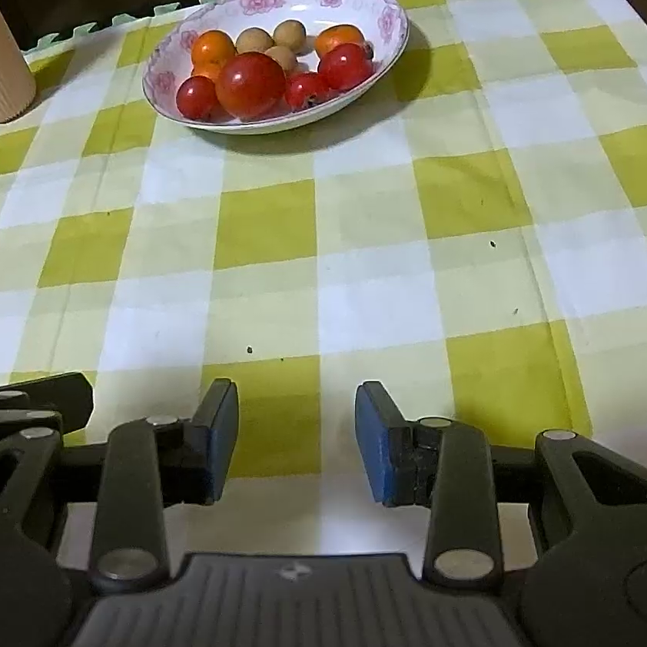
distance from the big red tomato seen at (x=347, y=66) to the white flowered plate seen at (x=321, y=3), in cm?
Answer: 10.9
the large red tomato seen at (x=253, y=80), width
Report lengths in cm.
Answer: 4.1
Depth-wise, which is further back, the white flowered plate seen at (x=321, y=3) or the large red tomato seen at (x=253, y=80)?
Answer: white flowered plate
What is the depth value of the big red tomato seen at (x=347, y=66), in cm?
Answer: 33.0
